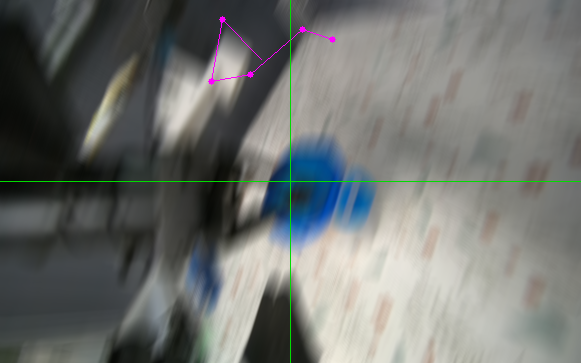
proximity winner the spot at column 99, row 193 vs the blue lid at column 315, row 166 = the spot at column 99, row 193
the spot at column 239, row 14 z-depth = 20 inches
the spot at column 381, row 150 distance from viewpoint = 12 inches
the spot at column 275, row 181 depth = 6 inches
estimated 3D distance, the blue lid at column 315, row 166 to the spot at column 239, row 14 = 20 inches
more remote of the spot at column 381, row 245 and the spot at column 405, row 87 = the spot at column 405, row 87
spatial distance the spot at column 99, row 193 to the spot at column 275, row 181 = 4 inches
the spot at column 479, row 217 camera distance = 9 inches
